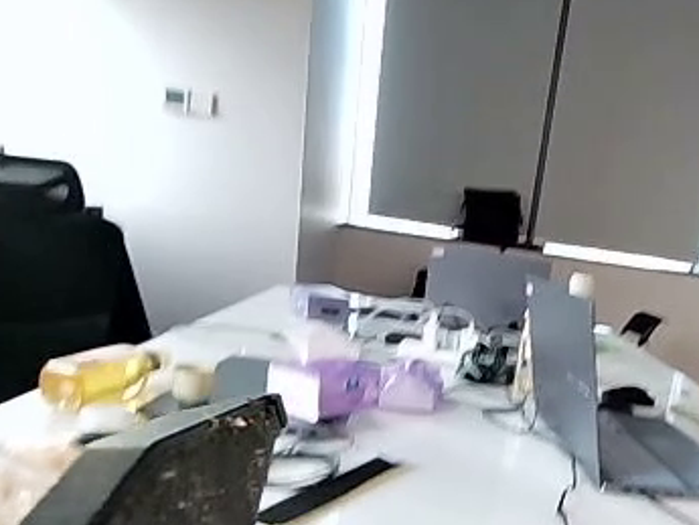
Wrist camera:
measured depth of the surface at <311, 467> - 67cm.
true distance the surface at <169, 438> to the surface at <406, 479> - 62cm.
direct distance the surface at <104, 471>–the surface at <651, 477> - 76cm.
